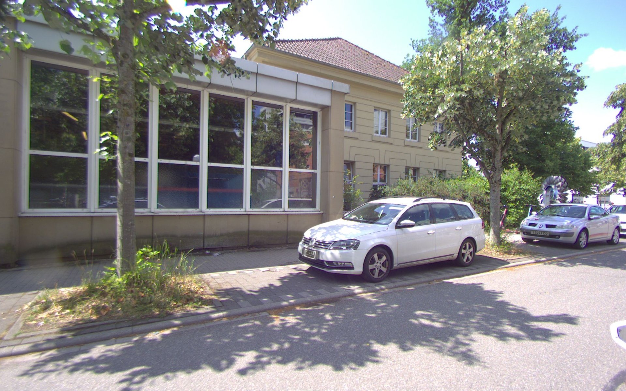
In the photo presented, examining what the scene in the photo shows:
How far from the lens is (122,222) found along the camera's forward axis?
435 cm

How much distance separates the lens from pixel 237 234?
28.2 ft

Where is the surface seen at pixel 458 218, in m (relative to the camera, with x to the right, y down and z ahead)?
(3.17, 0.45, 7.13)

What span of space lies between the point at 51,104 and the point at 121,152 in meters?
8.45

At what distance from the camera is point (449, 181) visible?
55.6 ft

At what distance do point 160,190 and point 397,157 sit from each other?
48.1 ft

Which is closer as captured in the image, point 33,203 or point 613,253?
point 33,203

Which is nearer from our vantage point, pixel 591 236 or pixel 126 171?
pixel 126 171

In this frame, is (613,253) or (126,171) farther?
(613,253)

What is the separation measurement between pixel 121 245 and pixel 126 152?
1.21m

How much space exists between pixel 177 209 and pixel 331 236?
4.41 meters

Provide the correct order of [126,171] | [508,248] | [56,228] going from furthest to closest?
[508,248] → [56,228] → [126,171]

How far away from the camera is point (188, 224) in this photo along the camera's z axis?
796 cm

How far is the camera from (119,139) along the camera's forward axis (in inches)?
168

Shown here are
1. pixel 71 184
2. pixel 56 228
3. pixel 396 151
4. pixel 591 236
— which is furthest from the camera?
pixel 396 151

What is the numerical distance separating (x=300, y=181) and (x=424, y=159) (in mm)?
12175

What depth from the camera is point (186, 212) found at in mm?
8080

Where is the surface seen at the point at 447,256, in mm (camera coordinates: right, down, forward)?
(2871, 1230, 6959)

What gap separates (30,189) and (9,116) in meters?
2.00

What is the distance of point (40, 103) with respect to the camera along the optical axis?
8290 mm

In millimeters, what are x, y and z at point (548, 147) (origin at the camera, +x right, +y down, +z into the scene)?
(19354, -4004, 26640)

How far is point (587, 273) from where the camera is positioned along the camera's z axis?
269 inches

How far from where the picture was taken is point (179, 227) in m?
7.84
